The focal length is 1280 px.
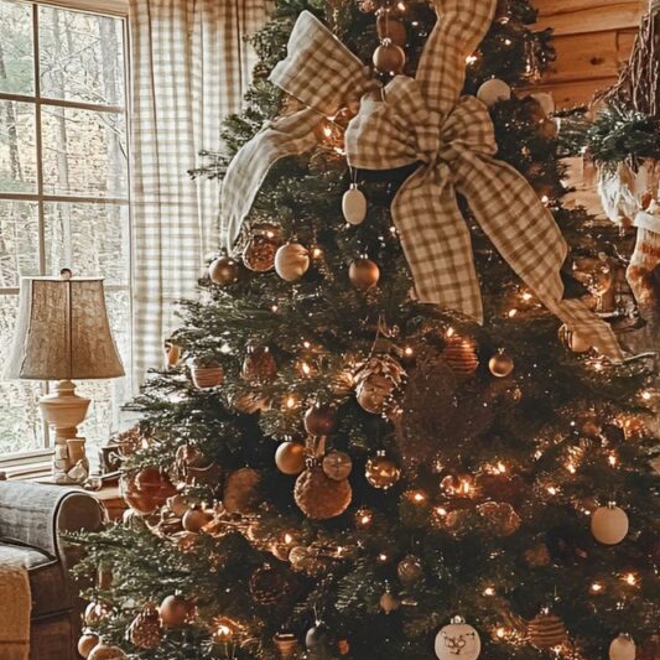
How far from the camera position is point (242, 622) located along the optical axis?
6.98 feet

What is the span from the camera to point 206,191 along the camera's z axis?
186 inches

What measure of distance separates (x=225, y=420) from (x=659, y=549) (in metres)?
0.79

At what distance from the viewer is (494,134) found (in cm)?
215

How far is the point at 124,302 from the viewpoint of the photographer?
4756 mm

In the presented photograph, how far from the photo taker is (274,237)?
211 cm

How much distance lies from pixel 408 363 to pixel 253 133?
51 centimetres

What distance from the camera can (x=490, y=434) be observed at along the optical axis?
211cm

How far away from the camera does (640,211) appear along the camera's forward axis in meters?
3.69

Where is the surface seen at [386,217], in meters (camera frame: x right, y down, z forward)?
(0.09, -0.19, 2.12)

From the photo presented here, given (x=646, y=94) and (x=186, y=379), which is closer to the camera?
(x=186, y=379)

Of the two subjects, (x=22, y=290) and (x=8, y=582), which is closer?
(x=8, y=582)

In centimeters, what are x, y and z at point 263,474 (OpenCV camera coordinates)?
(-11, 24, 216)

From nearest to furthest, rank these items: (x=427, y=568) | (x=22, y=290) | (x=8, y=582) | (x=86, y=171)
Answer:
(x=427, y=568), (x=8, y=582), (x=22, y=290), (x=86, y=171)

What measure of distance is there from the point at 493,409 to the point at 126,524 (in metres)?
0.72

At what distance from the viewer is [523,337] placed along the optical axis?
2.12m

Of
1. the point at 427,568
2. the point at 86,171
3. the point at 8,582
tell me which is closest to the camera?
the point at 427,568

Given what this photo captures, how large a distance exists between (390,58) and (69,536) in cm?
104

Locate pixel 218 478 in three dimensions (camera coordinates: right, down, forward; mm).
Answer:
(-184, 246, 2123)

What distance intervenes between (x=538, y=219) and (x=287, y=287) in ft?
1.41

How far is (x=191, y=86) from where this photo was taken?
4.66 m

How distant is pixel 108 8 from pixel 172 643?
2.94m
